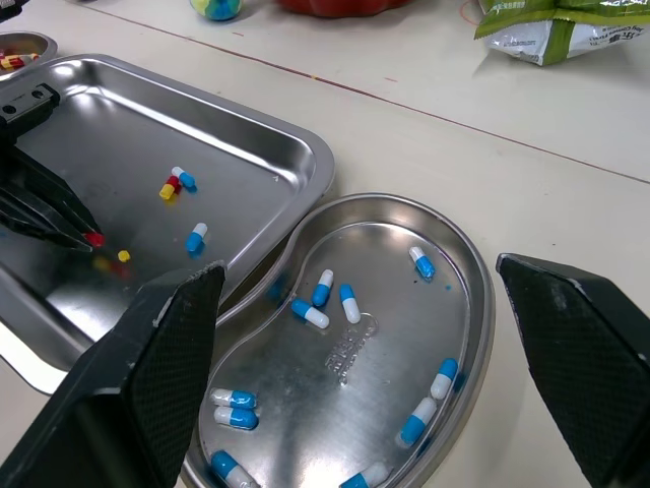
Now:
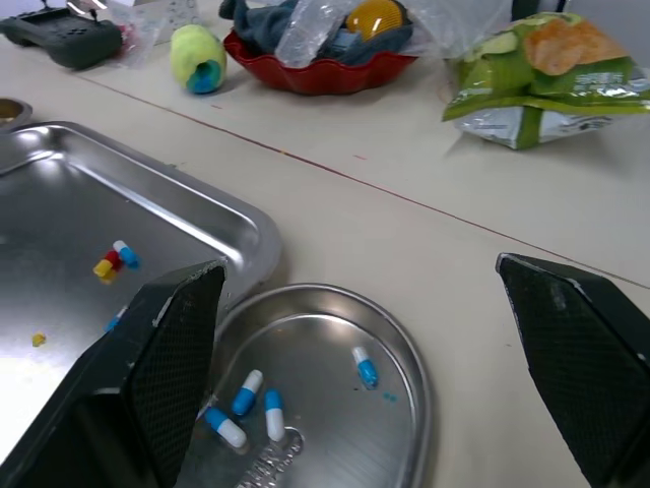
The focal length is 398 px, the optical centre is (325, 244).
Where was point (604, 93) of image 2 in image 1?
[638, 1]
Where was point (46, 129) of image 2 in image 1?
[79, 62]
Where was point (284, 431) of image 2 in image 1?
[360, 316]
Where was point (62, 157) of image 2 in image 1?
[97, 90]
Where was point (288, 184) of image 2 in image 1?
[326, 108]
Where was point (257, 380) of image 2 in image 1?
[330, 277]
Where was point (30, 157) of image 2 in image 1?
[67, 91]
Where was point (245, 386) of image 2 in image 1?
[321, 282]
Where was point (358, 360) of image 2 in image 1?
[415, 257]
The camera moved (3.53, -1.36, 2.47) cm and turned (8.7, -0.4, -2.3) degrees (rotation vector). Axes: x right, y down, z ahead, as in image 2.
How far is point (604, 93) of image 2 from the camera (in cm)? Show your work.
In image 1: (638, 1)
Lens distortion: small
Corrected for the turn = (638, 1) rotated by (-8.7, 0.4, 2.3) degrees = (627, 88)
Parallax in x = 627 − 604 = 23 px
Pixels from centre = 627 − 325 = 302 px
Depth = (focal length × move right − pixels from centre × move ahead) / parallax = (398 × 3.53 − 302 × 2.47) / 23 = (1404.94 − 745.94) / 23 = 659 / 23 = 28.7 cm
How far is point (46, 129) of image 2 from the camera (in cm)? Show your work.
In image 1: (79, 62)
Lens distortion: small
Corrected for the turn = (79, 62) rotated by (-8.7, 0.4, 2.3) degrees = (102, 123)
Parallax in x = 102 − 46 = 56 px
Pixels from centre = 102 − 325 = -223 px
Depth = (focal length × move right − pixels from centre × move ahead) / parallax = (398 × 3.53 − (-223) × 2.47) / 56 = (1404.94 − (-550.81)) / 56 = 1955.75 / 56 = 34.9 cm
